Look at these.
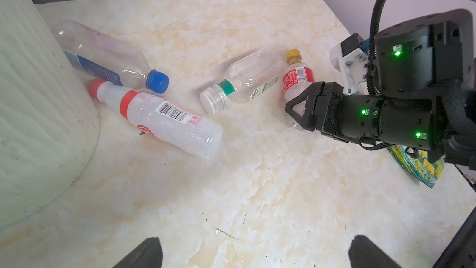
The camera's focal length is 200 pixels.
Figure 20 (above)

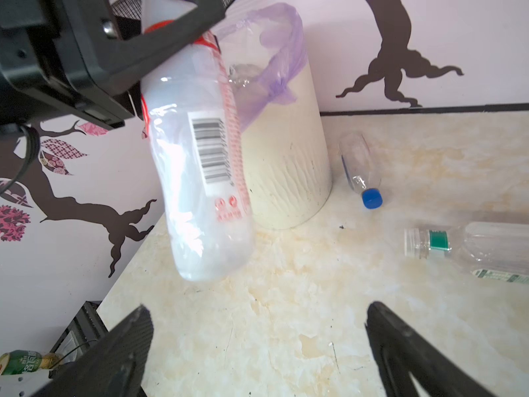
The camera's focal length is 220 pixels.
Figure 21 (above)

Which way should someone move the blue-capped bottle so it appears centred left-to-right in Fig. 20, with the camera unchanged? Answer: right
